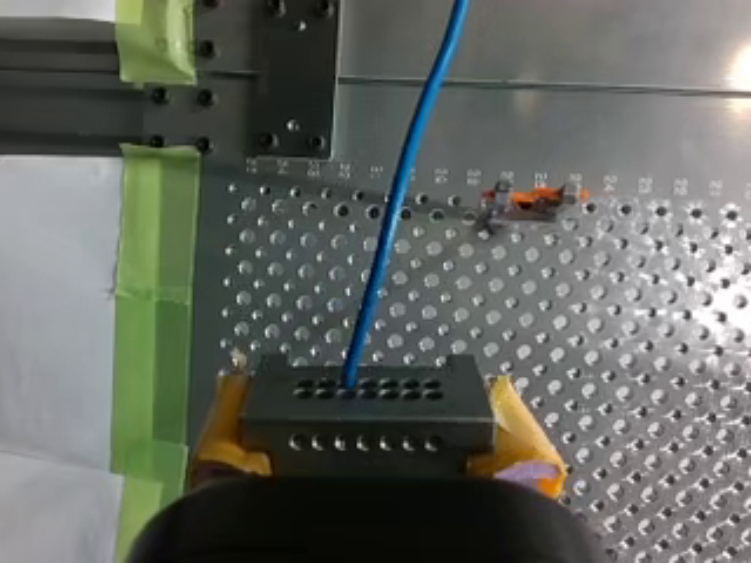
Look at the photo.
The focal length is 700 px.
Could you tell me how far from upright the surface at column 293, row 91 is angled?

Around 88 deg

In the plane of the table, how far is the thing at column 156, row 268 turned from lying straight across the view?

Around 87 deg

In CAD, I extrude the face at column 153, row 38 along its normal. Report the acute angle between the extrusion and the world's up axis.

Around 5 deg

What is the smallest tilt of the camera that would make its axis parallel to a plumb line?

Around 6 deg

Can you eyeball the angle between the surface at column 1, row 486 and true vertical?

Around 86 deg

